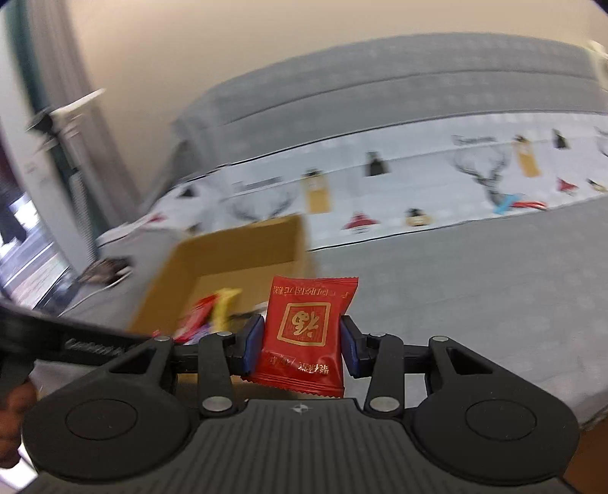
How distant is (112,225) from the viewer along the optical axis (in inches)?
33.75

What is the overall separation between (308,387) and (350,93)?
0.720 meters

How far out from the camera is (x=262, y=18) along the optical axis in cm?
65.9

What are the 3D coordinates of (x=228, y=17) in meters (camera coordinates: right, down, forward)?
(-0.239, -0.770, 0.661)

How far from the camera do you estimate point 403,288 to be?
1.553ft

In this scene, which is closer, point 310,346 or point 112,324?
point 310,346

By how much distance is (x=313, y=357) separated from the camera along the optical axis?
125 mm

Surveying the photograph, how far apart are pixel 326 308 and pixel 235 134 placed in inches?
28.39

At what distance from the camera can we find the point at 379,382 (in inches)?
2.61

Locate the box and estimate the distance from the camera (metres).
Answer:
(235, 250), 0.585 metres

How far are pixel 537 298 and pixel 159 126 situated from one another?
122.4 centimetres

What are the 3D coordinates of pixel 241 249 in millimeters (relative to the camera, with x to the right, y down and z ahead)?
(-125, -11, 580)

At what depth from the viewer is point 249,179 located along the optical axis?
0.752 m

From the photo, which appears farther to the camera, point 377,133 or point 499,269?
point 377,133

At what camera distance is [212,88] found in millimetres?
711

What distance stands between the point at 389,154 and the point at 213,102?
51.5cm

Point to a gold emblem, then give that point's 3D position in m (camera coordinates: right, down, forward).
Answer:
(304, 326), at (0.001, 0.036, 0.138)

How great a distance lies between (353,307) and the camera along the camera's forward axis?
47.5 cm

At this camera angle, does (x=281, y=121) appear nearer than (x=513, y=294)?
No
